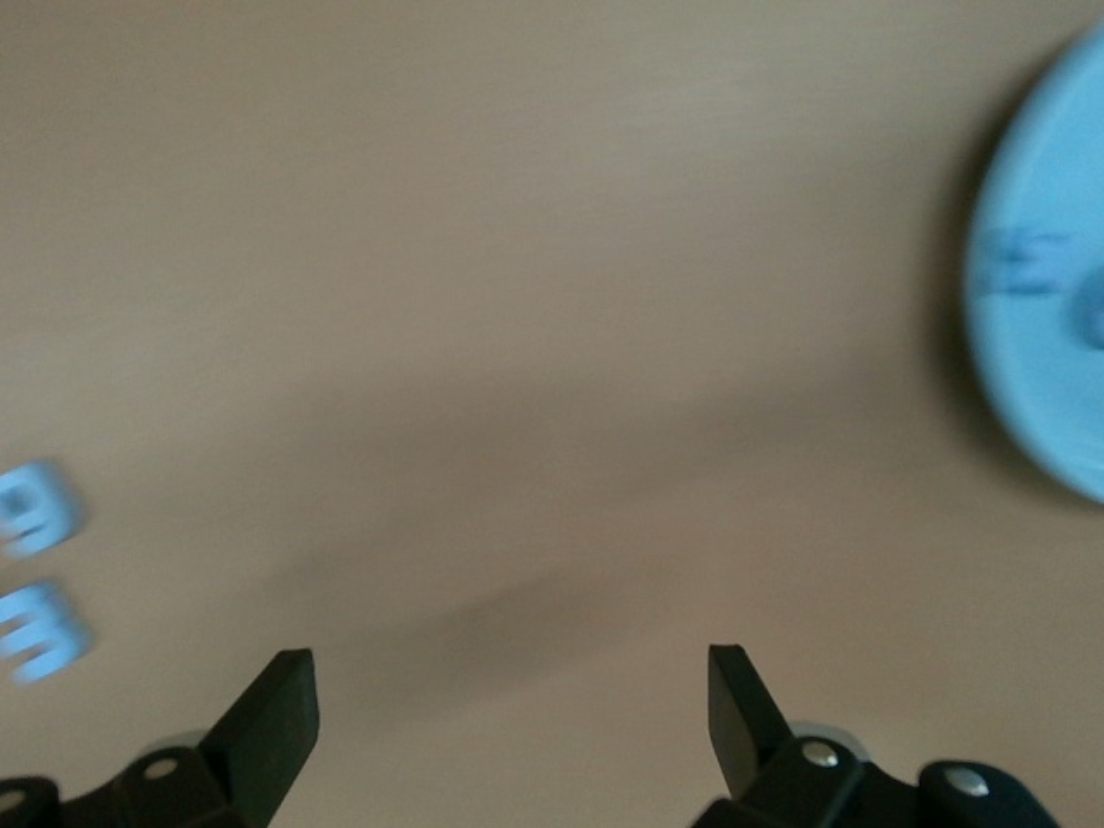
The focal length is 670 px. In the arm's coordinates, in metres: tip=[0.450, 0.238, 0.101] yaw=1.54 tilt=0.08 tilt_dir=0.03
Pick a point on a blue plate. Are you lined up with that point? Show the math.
Blue plate: at (1037, 233)
Going straight down, the gripper lands at: (524, 511)
Gap right in the picture ≈ 0.192 m
Gap up in the picture ≈ 0.108 m
Picture right, in the arm's axes = (cos(yaw), sin(yaw)) = (cos(1.54), sin(1.54)) = (0.031, 1.000)
Picture up, in the arm's axes = (-sin(yaw), cos(yaw)) = (-1.000, 0.031)
Move = gap right × picture right + gap up × picture up = 0.192 × (0.031, 1.000) + 0.108 × (-1.000, 0.031) = (-0.102, 0.195) m
Goal = tip + move = (0.450, 0.238) + (-0.102, 0.195) = (0.348, 0.433) m
Distance to move = √((-0.102)² + 0.195²) = 0.220 m
Lined up (within 0.02 m)? 0.220 ≥ 0.02, so no
